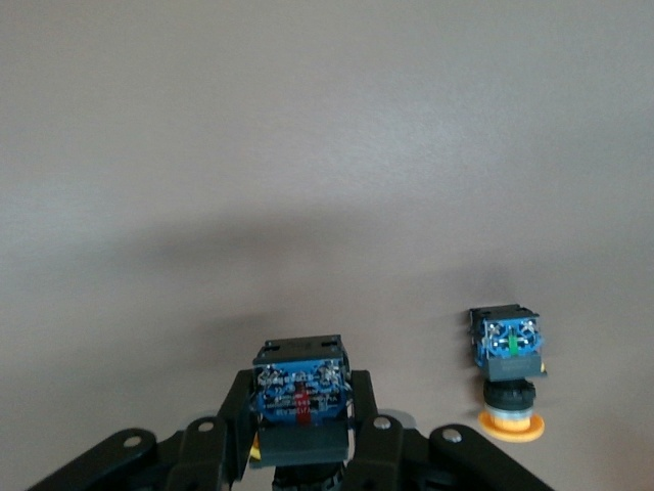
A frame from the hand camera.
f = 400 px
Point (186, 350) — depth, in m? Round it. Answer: 0.26m or so.
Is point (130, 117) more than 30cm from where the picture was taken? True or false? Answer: False.
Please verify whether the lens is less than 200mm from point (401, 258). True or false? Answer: False.
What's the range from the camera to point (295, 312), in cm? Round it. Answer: Point (295, 312) sits about 26cm away.
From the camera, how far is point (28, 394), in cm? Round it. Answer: Estimated at 26cm.
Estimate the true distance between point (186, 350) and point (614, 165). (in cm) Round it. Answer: Roughly 30cm in a straight line.
